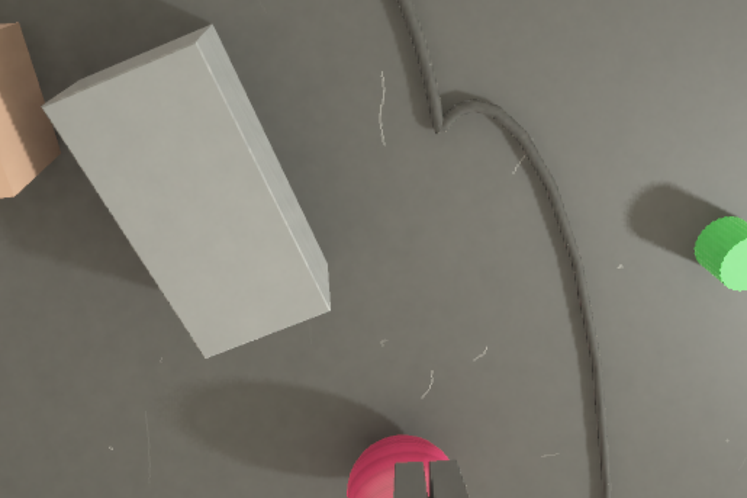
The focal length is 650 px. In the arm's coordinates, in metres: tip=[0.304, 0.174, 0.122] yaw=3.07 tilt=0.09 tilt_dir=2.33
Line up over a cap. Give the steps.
Cap: pixel (737, 253)
Spot straight below the gripper: (377, 270)
Error right in the picture ~ 0.111 m
Error up in the picture ~ 0.005 m
Picture right, in the arm's axes = (cos(yaw), sin(yaw)) = (cos(3.07), sin(3.07)) = (-0.997, 0.072)
Picture up, in the arm's axes = (-sin(yaw), cos(yaw)) = (-0.072, -0.997)
Move = error right * picture right + error up * picture up = 0.111 * (-0.997, 0.072) + 0.005 * (-0.072, -0.997) = (-0.111, 0.003) m
New position = tip + move = (0.304, 0.174) + (-0.111, 0.003) = (0.193, 0.177) m
Distance to move = sqrt((-0.111)**2 + 0.003**2) = 0.111 m
Lined up before the move (within 0.02 m)? 0.111 >= 0.02, so no
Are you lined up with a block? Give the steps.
Block: pixel (196, 190)
Spot straight below the gripper: (377, 270)
Error right in the picture ~ -0.046 m
Error up in the picture ~ 0.041 m
Picture right, in the arm's axes = (cos(yaw), sin(yaw)) = (cos(3.07), sin(3.07)) = (-0.997, 0.072)
Picture up, in the arm's axes = (-sin(yaw), cos(yaw)) = (-0.072, -0.997)
Move = error right * picture right + error up * picture up = -0.046 * (-0.997, 0.072) + 0.041 * (-0.072, -0.997) = (0.043, -0.044) m
New position = tip + move = (0.304, 0.174) + (0.043, -0.044) = (0.347, 0.130) m
Distance to move = sqrt(0.043**2 + (-0.044)**2) = 0.062 m
Lined up (within 0.02 m)? 0.062 >= 0.02, so no
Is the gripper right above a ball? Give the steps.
Ball: pixel (379, 482)
Spot straight below the gripper: (377, 270)
Error right in the picture ~ -0.004 m
Error up in the picture ~ -0.063 m
Picture right, in the arm's axes = (cos(yaw), sin(yaw)) = (cos(3.07), sin(3.07)) = (-0.997, 0.072)
Picture up, in the arm's axes = (-sin(yaw), cos(yaw)) = (-0.072, -0.997)
Move = error right * picture right + error up * picture up = -0.004 * (-0.997, 0.072) + (-0.063) * (-0.072, -0.997) = (0.009, 0.063) m
New position = tip + move = (0.304, 0.174) + (0.009, 0.063) = (0.313, 0.237) m
Distance to move = sqrt(0.009**2 + 0.063**2) = 0.064 m
Lined up (within 0.02 m)? 0.064 >= 0.02, so no
